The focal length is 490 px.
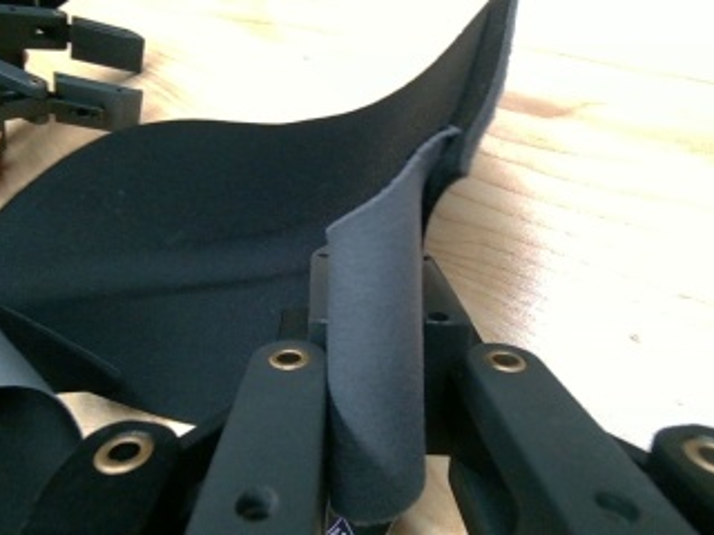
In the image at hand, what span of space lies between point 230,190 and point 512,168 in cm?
10.8

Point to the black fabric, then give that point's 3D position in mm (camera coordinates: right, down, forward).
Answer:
(181, 224), at (-73, -18, 197)

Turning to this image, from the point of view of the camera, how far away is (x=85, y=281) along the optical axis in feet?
0.65

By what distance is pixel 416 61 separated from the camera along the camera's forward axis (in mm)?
222

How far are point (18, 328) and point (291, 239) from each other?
4.07 inches

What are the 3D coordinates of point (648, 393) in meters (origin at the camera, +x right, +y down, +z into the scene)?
(0.069, 0.030, 0.120)

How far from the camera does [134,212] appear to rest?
201 mm

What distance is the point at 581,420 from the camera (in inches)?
2.47

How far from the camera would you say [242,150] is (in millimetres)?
199

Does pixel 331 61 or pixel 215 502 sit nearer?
pixel 215 502

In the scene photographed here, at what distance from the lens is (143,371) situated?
175 millimetres

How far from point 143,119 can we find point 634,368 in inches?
10.32

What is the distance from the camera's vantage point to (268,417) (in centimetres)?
6.1

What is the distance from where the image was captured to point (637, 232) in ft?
0.47

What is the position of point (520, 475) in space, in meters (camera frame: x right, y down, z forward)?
(0.019, 0.024, 0.057)

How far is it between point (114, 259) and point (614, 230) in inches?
7.29

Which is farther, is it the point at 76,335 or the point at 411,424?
the point at 76,335
